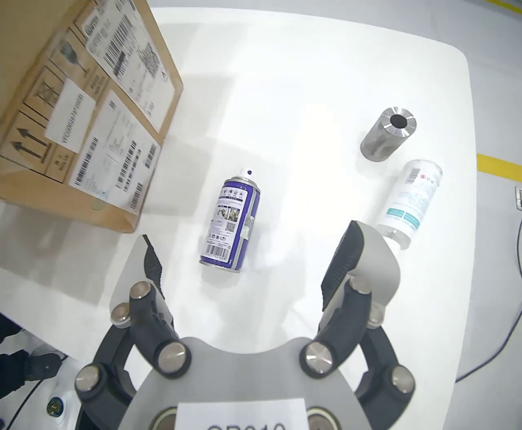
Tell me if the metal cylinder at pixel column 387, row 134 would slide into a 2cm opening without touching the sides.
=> No.
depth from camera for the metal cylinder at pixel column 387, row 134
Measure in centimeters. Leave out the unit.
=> 20.1
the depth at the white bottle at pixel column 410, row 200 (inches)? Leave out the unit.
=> 7.7
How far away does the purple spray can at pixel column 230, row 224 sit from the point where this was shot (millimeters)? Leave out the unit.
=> 196
